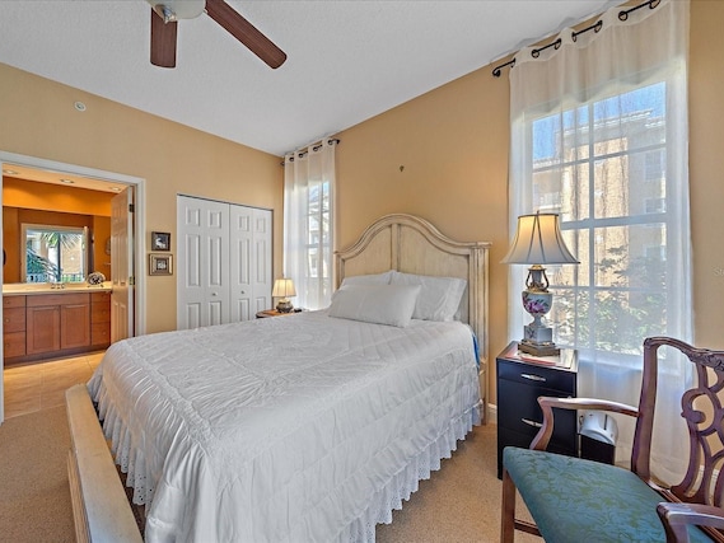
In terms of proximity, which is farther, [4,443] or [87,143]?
[87,143]

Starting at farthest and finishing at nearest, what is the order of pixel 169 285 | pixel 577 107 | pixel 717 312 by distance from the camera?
pixel 169 285 > pixel 577 107 > pixel 717 312

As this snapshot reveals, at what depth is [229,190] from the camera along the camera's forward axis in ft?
13.6

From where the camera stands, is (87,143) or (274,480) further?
(87,143)

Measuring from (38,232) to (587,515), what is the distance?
7166 millimetres

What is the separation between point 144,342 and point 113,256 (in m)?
2.73

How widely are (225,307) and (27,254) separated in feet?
11.7

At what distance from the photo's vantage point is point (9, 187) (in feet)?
14.5

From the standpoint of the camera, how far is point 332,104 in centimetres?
326

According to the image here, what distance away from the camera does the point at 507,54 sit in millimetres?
2536

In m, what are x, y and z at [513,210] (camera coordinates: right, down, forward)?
(1.15, -0.47, 2.46)

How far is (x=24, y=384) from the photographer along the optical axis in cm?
336

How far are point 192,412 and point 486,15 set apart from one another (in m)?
2.79

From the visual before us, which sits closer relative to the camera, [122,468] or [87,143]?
[122,468]

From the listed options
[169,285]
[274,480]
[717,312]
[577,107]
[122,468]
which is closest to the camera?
[274,480]

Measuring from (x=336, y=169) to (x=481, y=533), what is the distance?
140 inches

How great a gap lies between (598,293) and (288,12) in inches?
106

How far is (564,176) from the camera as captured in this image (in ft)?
7.31

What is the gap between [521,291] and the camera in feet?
8.08

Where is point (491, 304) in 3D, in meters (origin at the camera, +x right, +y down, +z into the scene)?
(1.07, 0.27, 2.66)

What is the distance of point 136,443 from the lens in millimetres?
1179

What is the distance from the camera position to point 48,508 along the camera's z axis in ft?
5.55

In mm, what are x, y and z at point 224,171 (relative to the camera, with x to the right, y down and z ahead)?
(-1783, -1303, 4100)
